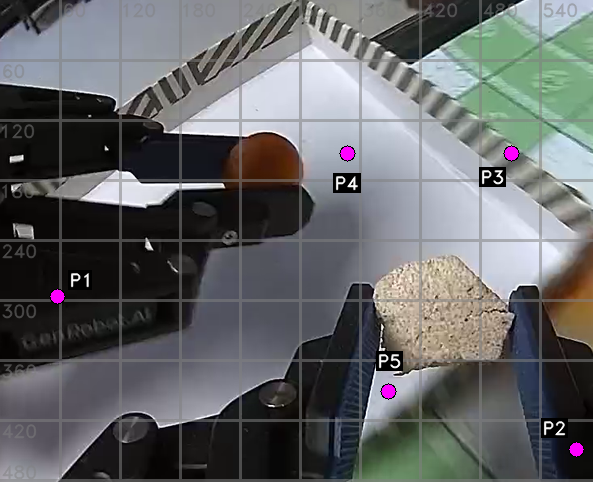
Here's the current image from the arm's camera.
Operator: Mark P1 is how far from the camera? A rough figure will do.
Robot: 4 inches.
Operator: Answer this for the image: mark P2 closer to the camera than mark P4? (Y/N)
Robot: Y.
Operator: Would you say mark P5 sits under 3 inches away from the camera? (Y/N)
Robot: N.
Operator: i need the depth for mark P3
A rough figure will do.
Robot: 7 inches.
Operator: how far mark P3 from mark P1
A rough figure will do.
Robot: 7 inches.
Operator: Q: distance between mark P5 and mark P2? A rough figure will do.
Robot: 5 inches.
